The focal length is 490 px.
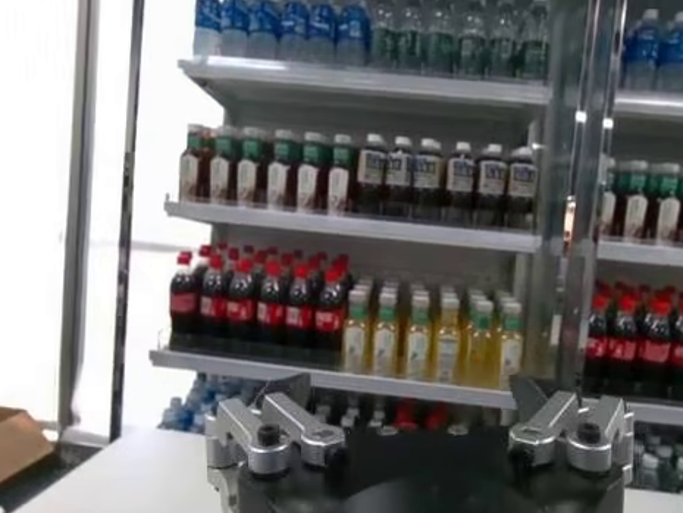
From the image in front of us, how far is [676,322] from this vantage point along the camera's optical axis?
104.1 centimetres

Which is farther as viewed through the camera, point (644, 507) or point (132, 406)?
point (132, 406)

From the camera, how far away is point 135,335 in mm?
1865

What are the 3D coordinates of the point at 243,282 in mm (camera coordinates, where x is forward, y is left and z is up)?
(1168, 229, -63)

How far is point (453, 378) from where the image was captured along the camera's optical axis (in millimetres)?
1102

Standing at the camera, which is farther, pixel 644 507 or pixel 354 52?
pixel 354 52

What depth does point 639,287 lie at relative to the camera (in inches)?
49.75

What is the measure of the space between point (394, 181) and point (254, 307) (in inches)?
17.56

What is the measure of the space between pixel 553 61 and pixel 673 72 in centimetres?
27.6

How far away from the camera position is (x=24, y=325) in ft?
6.62

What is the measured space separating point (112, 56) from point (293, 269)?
1.24m

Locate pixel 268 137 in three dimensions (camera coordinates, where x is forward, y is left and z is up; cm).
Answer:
(120.1, 17.5, 28.8)

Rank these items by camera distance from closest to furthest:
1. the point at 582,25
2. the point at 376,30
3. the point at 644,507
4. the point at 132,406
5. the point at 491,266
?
the point at 644,507
the point at 582,25
the point at 376,30
the point at 491,266
the point at 132,406

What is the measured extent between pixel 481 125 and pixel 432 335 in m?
0.63

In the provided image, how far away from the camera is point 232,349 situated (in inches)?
46.63

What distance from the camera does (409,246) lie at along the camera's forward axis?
55.57 inches

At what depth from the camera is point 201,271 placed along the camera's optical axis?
1.21 metres

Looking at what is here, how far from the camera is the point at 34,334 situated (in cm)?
201.4

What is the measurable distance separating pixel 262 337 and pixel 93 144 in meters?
1.21

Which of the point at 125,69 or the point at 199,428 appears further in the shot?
the point at 125,69

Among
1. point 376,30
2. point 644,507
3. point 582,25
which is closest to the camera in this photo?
point 644,507

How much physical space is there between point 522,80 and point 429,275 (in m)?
0.58

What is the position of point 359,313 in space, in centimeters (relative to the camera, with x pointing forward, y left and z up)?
(113.5, -4.4, -13.4)
